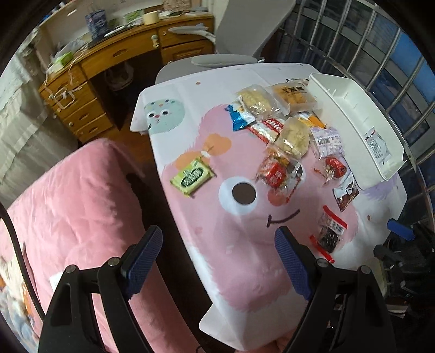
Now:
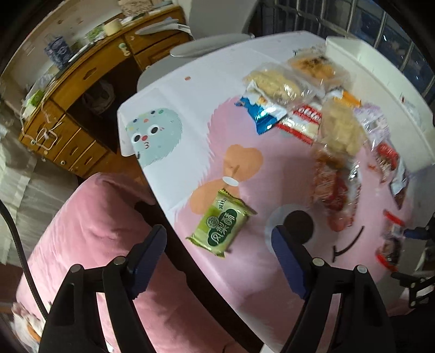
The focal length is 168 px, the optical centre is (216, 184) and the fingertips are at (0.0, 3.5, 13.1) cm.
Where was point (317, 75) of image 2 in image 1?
[289, 99]
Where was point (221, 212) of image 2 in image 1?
[194, 168]
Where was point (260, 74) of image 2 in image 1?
[247, 92]
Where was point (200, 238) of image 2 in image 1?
[177, 180]
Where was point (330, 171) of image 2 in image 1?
[274, 161]
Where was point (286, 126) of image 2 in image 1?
[253, 129]
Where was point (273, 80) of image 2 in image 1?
[254, 97]
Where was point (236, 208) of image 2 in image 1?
[204, 168]
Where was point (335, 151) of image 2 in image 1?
[284, 151]
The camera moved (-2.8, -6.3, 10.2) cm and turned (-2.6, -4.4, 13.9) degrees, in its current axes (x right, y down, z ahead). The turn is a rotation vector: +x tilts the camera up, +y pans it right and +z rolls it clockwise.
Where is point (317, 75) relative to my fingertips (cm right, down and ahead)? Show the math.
In image 1: (289, 99)
Lens distortion: too large to triangulate
Estimated depth ≈ 18.1 cm
Right of the camera ≈ 15.5 cm
Down from the camera ≈ -16.7 cm
Offset = (right, down, depth) - fingertips = (15.5, -16.7, 18.1) - (0.0, 3.5, 13.1) = (15.5, -20.2, 5.0) cm
Between the fingers? no
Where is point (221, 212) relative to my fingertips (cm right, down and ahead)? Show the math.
In image 1: (194, 168)
Lens distortion: small
Without the rotation = (194, 168) rotated by (2.6, 4.4, -13.9) degrees = (203, 165)
Disparity in y = 165 - 212 = -47 px
Pixels from centre = 165 - 184 = -19 px
Depth = (focal length · move down - pixels from centre · move ahead) / disparity = (168 · (-6.3) - (-19) · 10.2) / (-47) = (-1058.4 - (-193.8)) / (-47) = -864.6 / (-47) = 18.4 cm
Right of the camera = (x - centre x) · depth / focal length = (221 - 216) · 18.4 / 168 = 0.5 cm
Down from the camera = (y - centre y) · depth / focal length = (212 - 184) · 18.4 / 168 = 3.1 cm
Offset = (right, down, depth) - fingertips = (0.5, 3.1, 18.4) - (0.0, 3.5, 13.1) = (0.5, -0.4, 5.3) cm
Between the fingers? no
